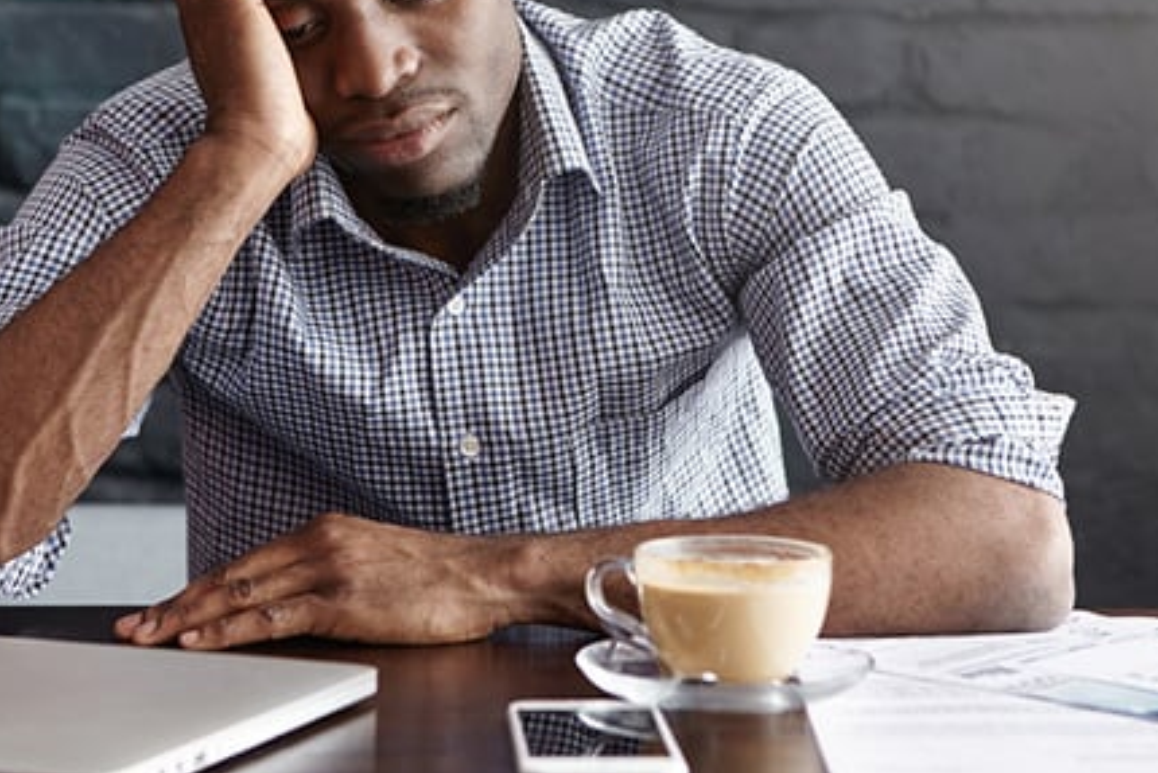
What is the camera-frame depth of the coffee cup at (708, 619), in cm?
105.8
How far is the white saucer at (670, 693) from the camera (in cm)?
103.3
